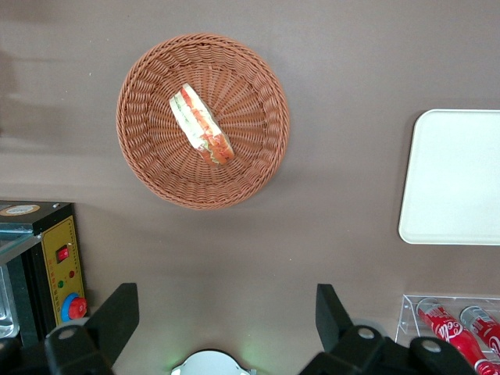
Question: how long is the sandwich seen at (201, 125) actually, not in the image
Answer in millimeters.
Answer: The longest visible dimension of the sandwich seen at (201, 125) is 147 mm.

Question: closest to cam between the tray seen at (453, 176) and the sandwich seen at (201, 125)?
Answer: Weighing the tray seen at (453, 176) against the sandwich seen at (201, 125) for camera distance, the nearer is the sandwich.

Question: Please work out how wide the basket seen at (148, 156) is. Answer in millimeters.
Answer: Width-wise, the basket seen at (148, 156) comes in at 295 mm.

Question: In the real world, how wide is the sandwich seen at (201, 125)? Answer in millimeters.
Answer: The sandwich seen at (201, 125) is approximately 51 mm in width.

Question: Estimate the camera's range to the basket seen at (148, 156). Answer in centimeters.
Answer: The basket seen at (148, 156) sits 56.2 cm from the camera.

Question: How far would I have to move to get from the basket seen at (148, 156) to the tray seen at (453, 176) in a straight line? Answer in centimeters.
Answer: The distance separating the basket seen at (148, 156) and the tray seen at (453, 176) is roughly 58.2 cm.

